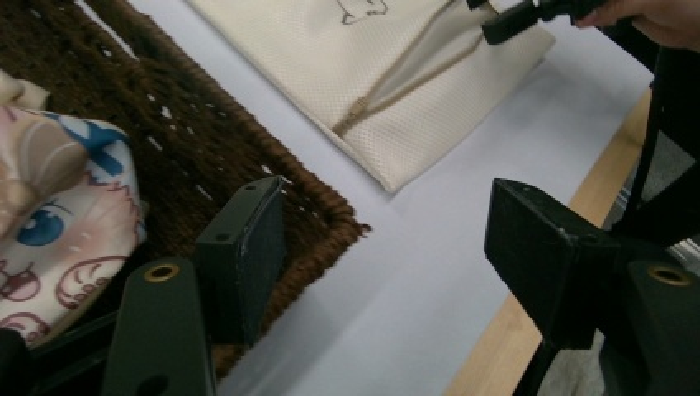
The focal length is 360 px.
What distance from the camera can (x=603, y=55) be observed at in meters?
0.44

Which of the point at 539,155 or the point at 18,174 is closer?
the point at 18,174

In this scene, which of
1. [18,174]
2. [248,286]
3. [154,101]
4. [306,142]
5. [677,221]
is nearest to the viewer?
[248,286]

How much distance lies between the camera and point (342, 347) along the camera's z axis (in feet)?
0.79

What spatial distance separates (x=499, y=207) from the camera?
0.320 ft

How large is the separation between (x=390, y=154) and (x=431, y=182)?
0.05 metres

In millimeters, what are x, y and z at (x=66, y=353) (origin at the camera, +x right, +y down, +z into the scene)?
(-48, 27, 61)

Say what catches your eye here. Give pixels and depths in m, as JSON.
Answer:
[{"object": "basket", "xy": [205, 149], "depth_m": 0.202}]

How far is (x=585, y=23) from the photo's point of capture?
29.4cm

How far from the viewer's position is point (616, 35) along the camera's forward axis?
0.46 meters

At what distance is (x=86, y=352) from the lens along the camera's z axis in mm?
63

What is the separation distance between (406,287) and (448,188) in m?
0.10

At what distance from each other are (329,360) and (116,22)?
0.23 metres

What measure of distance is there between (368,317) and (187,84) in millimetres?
185

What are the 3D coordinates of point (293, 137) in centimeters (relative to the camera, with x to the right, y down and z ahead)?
(-4.7, -5.0, 29.5)

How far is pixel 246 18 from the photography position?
0.33 m

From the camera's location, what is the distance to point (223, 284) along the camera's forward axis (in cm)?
7.2

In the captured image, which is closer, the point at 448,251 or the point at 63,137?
the point at 63,137
